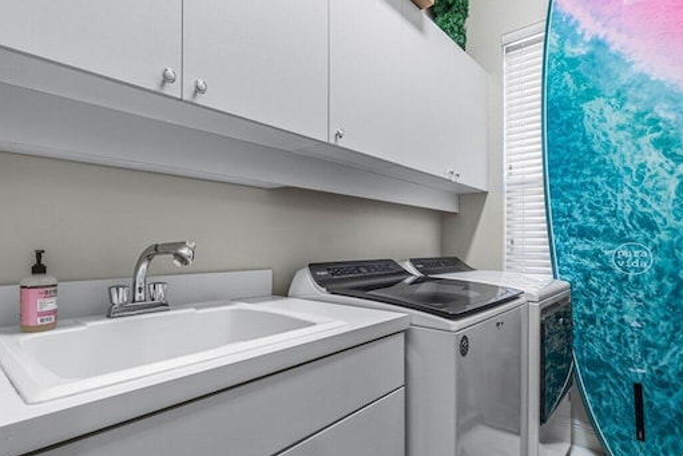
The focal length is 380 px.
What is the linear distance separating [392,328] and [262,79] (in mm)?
849

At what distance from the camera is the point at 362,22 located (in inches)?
61.2

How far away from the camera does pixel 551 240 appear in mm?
2325

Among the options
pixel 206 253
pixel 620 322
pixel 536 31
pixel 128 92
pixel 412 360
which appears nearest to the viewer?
pixel 128 92

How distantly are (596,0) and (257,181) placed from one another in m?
2.22

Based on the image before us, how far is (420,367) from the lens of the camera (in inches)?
47.4

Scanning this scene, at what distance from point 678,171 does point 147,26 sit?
243cm

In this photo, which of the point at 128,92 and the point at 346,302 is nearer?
the point at 128,92

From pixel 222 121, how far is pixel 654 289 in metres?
2.27

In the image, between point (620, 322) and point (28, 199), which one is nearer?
point (28, 199)

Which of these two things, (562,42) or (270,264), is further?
(562,42)

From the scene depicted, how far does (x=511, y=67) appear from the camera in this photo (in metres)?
2.70

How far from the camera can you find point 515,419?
5.11 feet

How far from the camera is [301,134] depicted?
131cm

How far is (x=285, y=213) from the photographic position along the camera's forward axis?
5.84 ft

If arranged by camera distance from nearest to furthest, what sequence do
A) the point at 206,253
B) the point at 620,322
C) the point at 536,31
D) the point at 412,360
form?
1. the point at 412,360
2. the point at 206,253
3. the point at 620,322
4. the point at 536,31

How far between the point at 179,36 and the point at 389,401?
1.16 m

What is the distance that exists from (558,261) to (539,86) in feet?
3.83

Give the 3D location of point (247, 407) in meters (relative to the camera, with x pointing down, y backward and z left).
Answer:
(0.36, -0.76, 0.19)

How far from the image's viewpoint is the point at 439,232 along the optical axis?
2983 millimetres

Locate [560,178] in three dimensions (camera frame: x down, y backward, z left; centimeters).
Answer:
(-29, -232, -130)

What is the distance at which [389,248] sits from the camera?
2.44 metres

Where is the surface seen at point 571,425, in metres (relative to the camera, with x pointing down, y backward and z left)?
(1.18, -2.26, -1.37)
